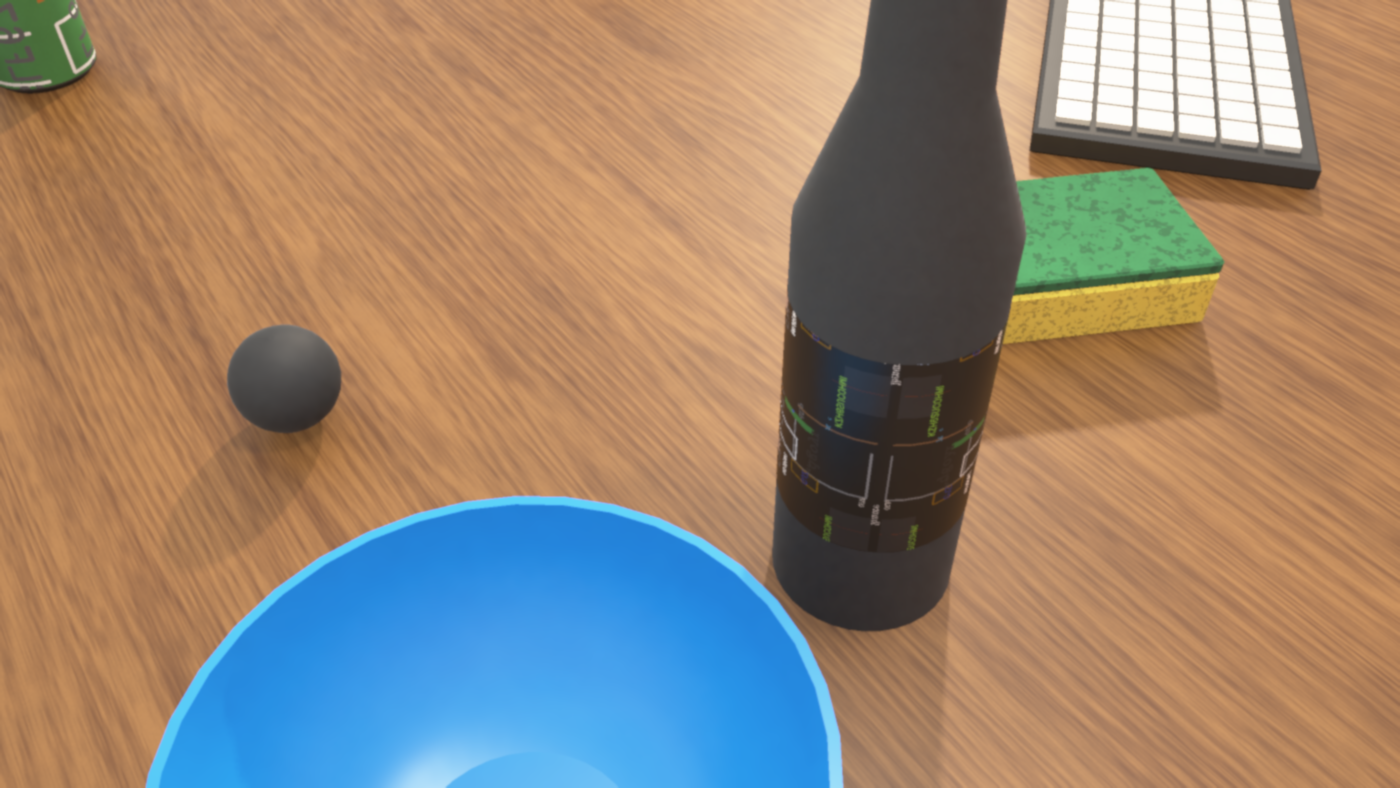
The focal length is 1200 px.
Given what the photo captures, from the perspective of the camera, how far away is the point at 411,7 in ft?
2.296

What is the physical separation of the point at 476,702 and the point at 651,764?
0.181 feet

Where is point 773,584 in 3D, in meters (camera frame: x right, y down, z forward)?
(0.024, 0.063, 0.397)

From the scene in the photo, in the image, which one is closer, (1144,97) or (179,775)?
(179,775)

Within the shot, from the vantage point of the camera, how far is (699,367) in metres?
0.474

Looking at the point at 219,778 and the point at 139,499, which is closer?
the point at 219,778

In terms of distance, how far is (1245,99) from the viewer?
58.7cm

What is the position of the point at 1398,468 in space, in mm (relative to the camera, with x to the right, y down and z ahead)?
(252, 27, 433)

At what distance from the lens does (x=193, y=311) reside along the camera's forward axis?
0.500 m

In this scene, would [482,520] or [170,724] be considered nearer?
[170,724]

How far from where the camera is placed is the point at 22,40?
60.7cm

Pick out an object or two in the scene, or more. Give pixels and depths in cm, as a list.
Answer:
- sponge [1108, 257]: 47.2 cm

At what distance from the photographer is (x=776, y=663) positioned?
1.043ft

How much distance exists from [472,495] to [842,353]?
0.173m

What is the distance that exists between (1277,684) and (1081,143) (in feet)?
0.958

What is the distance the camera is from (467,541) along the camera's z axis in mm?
347

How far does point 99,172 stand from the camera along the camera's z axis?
0.576 m

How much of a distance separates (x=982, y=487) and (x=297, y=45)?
1.518 ft
